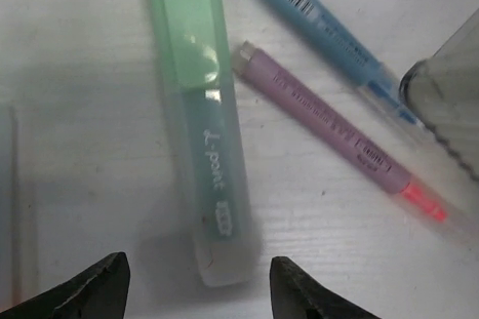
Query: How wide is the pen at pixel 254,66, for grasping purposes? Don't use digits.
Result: one centimetre
